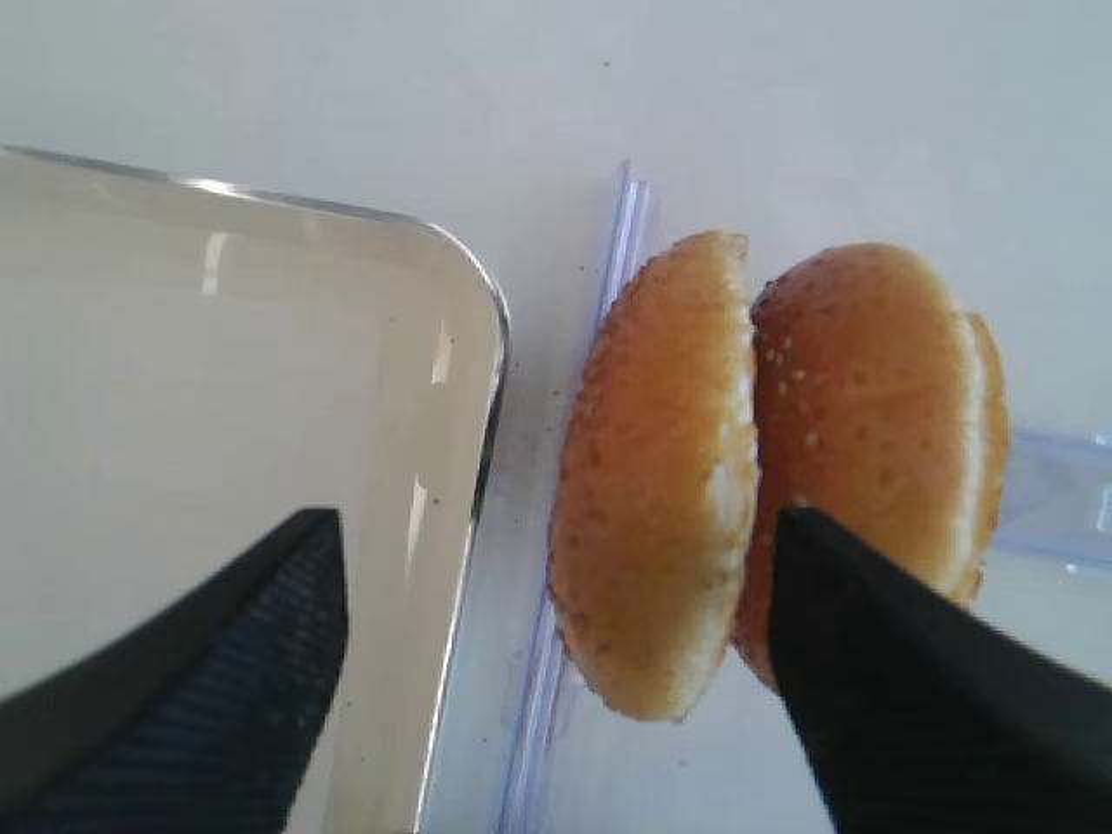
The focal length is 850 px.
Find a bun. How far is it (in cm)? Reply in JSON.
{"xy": [657, 469], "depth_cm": 13.2}
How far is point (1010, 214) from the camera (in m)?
0.228
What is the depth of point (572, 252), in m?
0.226
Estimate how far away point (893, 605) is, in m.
0.090
